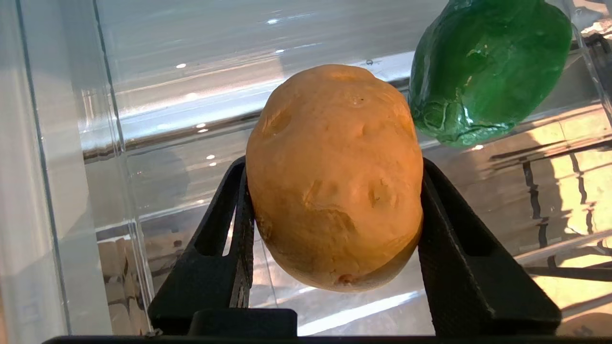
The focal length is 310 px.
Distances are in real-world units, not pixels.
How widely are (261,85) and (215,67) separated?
3.5 cm

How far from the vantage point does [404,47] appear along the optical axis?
24.6cm

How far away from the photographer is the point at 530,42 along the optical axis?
5.80 inches

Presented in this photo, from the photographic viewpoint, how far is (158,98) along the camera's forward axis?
0.23 meters

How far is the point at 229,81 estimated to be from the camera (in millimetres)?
229

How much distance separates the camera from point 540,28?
146mm

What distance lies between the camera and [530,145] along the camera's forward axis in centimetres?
26.6

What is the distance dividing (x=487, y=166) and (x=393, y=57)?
123mm

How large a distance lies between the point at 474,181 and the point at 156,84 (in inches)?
10.29

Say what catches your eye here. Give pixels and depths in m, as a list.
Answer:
- bell pepper (483, 71): 0.151 m

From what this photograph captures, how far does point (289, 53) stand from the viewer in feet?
0.76

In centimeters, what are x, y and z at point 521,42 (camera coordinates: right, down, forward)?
(10.3, -6.3, 14.8)

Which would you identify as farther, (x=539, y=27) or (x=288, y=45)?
(x=288, y=45)

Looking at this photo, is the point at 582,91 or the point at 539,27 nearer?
the point at 539,27

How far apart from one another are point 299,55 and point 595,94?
10.58 inches

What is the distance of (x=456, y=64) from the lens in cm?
15.4

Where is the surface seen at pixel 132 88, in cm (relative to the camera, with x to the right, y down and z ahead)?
(-12.4, -6.0, 22.0)
